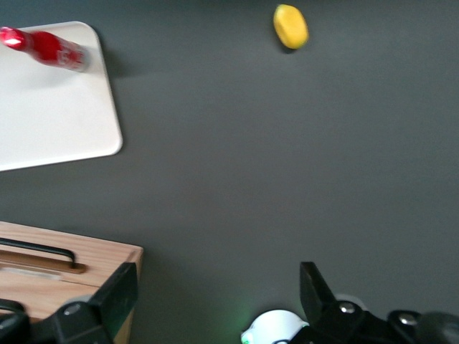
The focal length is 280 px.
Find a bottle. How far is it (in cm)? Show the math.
Location: (46, 48)
Opposite edges: (38, 62), (50, 32)
Apparent span = √((50 − 38)² + (62 − 32)²) = 32 px
Physical span ≈ 5.4 cm
Depth = focal length × physical span ÷ apparent span = 280 × 5.4 ÷ 32 = 47.2 cm
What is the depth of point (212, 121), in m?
0.590
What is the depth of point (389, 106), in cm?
59.5
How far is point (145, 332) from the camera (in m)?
0.701
